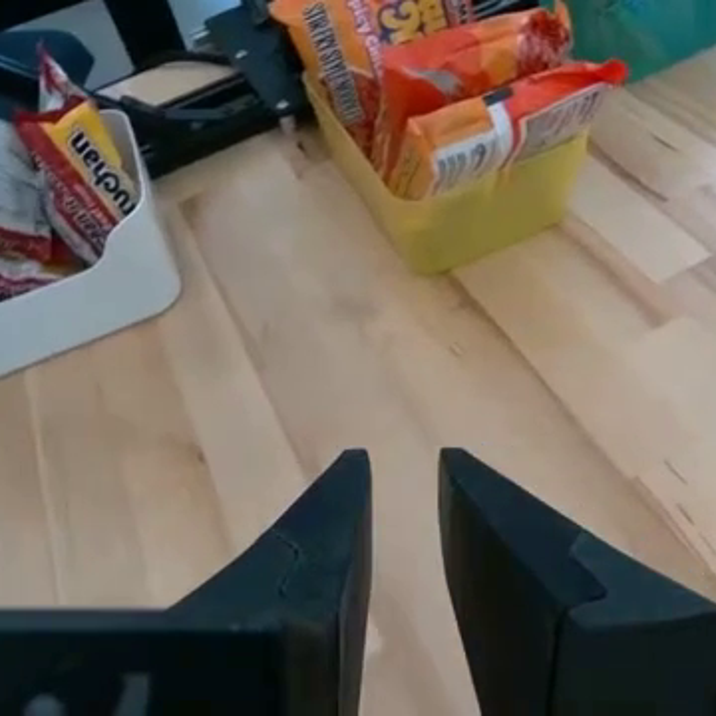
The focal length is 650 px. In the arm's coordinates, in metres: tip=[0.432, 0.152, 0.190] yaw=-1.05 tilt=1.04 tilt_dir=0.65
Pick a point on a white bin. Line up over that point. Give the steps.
White bin: pixel (56, 309)
Where the gripper would land: (479, 703)
Gap right in the picture: about -0.234 m
Gap up in the picture: about 0.221 m
Picture right, in the arm's axes = (cos(yaw), sin(yaw)) = (cos(-1.05), sin(-1.05)) = (0.498, -0.867)
Picture up, in the arm's axes = (-sin(yaw), cos(yaw)) = (0.867, 0.498)
Move = gap right * picture right + gap up * picture up = -0.234 * (0.498, -0.867) + 0.221 * (0.867, 0.498) = (0.075, 0.313) m
Goal = tip + move = (0.432, 0.152) + (0.075, 0.313) = (0.507, 0.465) m
Distance to move = sqrt(0.075^2 + 0.313^2) = 0.322 m
Lined up before the move (within 0.02 m)? 0.322 >= 0.02, so no
